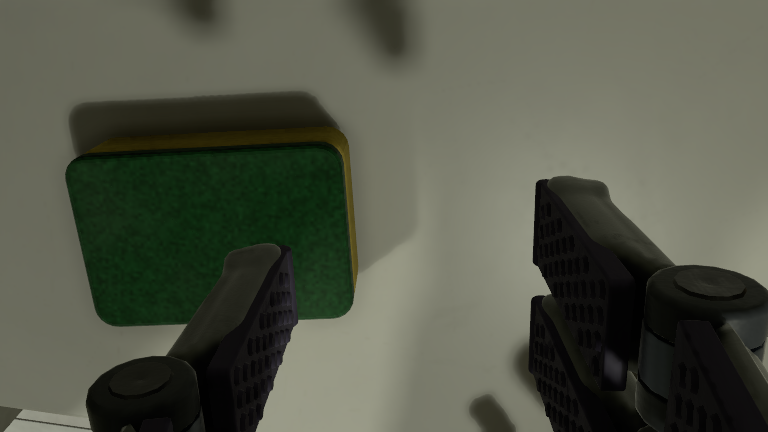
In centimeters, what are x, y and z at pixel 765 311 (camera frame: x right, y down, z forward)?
(4.6, 1.2, 8.2)

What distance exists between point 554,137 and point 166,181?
0.140 meters

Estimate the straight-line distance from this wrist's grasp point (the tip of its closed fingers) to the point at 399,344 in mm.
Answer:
159

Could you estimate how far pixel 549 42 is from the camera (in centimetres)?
24.1

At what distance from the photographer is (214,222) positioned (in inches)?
9.18

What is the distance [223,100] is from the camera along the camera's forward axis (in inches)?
9.89

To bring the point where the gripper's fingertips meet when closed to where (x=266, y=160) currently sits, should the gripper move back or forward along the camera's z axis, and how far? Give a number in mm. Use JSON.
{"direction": "forward", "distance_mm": 96}

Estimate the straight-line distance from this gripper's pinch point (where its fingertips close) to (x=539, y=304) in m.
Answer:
0.030

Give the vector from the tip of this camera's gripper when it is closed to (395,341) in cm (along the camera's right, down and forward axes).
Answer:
(-0.1, 3.3, 15.5)

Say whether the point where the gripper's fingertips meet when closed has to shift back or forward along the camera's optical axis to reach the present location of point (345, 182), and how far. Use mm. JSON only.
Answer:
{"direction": "forward", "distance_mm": 108}

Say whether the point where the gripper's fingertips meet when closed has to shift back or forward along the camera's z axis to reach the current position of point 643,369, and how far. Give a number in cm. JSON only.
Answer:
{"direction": "back", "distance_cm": 3.7}

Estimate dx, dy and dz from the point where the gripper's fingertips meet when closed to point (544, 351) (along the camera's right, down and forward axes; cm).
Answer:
(2.6, 0.7, 0.3)

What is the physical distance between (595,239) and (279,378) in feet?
0.697

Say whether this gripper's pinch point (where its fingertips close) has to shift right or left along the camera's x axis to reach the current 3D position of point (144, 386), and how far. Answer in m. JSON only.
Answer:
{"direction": "left", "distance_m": 0.038}

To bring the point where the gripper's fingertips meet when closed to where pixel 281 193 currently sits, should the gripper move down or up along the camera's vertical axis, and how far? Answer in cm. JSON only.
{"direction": "up", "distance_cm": 2.7}

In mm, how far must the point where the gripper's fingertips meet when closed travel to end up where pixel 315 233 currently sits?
110

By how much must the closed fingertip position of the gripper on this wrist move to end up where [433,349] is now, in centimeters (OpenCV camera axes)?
(1.5, 3.6, 15.6)

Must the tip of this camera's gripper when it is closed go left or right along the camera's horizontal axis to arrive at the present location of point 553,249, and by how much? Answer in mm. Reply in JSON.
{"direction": "right", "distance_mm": 25}

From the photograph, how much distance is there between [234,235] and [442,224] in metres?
0.081

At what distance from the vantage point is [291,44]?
0.243 m
